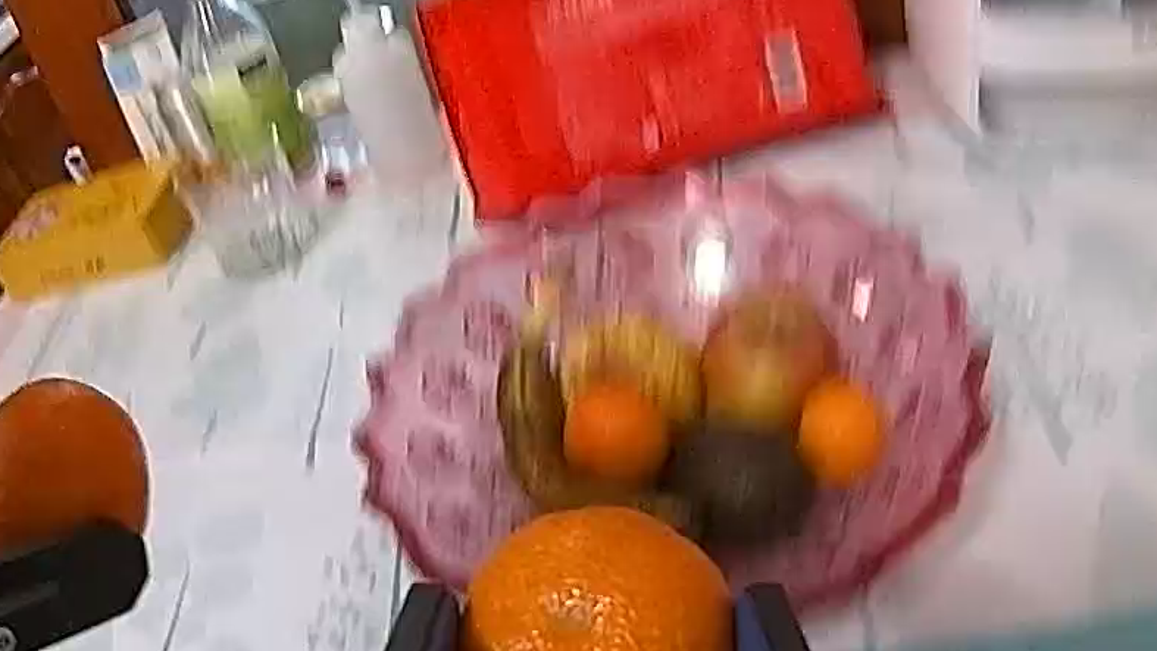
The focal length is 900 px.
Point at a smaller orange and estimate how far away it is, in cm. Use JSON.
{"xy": [840, 438], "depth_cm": 35.4}
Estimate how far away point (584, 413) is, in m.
0.370
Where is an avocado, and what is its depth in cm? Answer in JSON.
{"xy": [750, 491], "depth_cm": 34.3}
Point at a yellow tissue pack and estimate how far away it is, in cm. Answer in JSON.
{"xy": [113, 227], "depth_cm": 63.1}
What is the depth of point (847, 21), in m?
0.560
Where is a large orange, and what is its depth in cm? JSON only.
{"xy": [594, 637], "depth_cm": 10.8}
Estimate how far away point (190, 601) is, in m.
0.422
